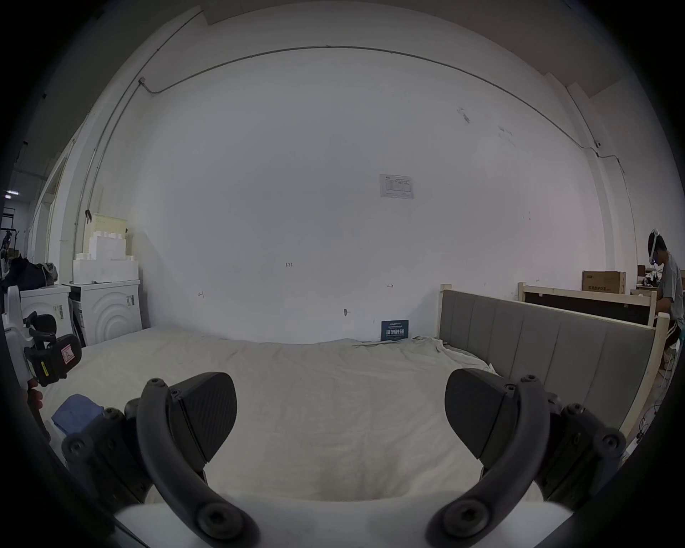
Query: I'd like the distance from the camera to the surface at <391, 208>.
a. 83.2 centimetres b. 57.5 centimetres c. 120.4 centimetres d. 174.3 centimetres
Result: c.
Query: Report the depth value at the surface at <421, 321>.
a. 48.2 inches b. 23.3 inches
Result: a.
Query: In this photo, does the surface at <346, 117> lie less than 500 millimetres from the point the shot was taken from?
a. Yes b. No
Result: b.
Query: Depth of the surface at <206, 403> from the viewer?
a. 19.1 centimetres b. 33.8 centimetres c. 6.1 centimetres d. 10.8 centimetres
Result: c.
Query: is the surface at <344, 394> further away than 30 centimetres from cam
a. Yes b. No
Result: a.
